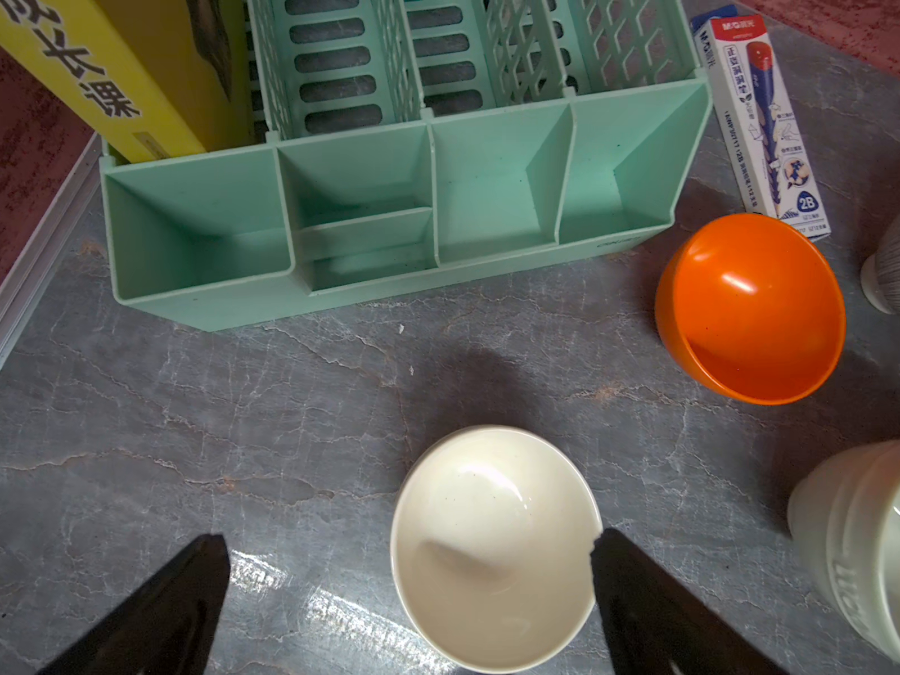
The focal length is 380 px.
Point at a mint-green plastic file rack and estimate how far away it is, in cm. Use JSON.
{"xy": [488, 207], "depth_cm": 26.1}
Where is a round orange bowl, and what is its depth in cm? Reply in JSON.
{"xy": [751, 317], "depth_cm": 27.9}
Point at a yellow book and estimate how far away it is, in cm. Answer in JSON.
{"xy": [143, 64], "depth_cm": 14.1}
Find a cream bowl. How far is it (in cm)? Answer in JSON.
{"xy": [496, 518], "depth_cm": 22.8}
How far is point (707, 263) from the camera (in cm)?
27.9
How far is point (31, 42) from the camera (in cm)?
12.5
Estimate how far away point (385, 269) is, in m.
0.265
